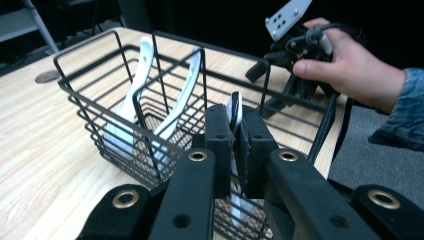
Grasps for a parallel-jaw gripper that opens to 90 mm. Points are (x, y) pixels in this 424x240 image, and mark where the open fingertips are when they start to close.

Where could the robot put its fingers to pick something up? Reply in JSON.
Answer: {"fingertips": [[296, 131], [342, 149]]}

